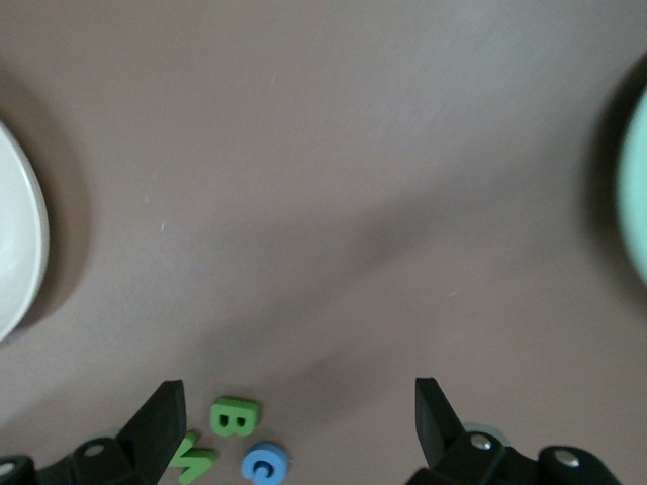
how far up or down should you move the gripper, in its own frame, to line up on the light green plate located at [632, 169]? 94 mm up.
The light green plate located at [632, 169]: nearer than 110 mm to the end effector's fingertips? No.
